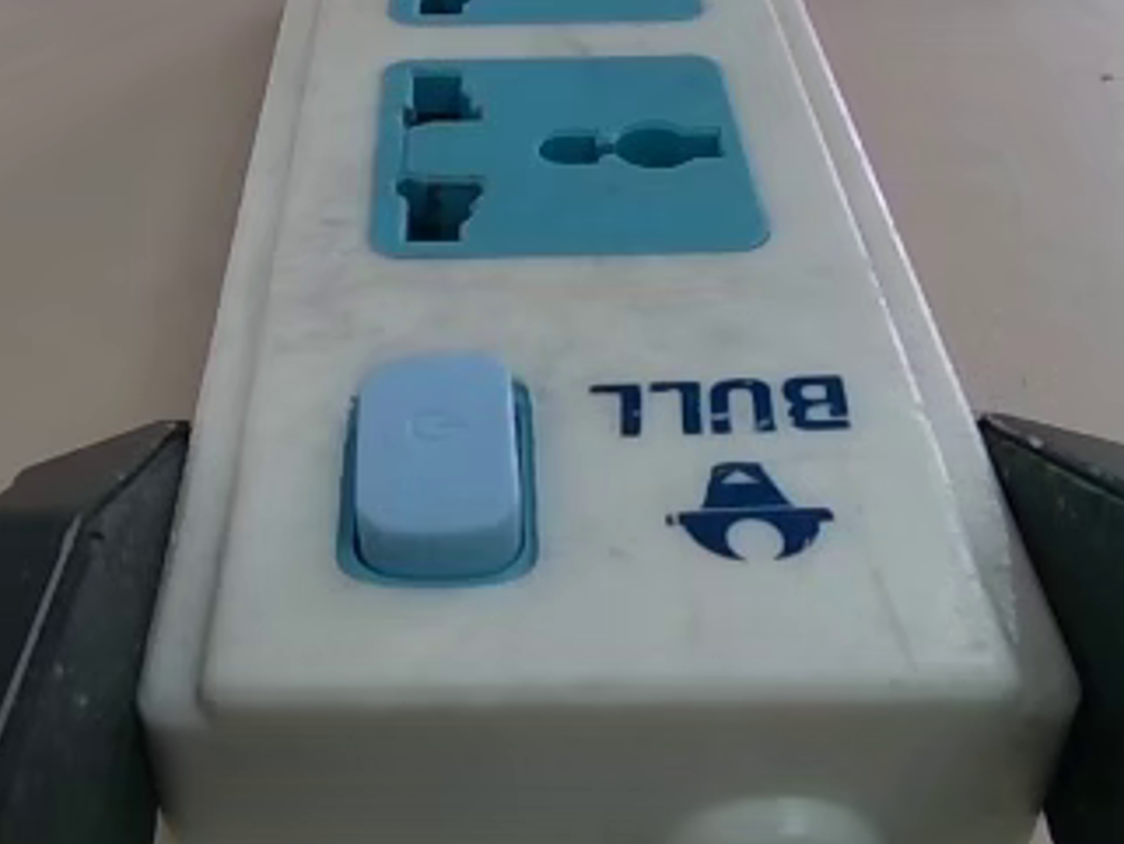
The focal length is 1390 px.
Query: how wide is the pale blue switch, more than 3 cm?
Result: no
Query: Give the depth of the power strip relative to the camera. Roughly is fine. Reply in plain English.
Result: It's 8 cm away.
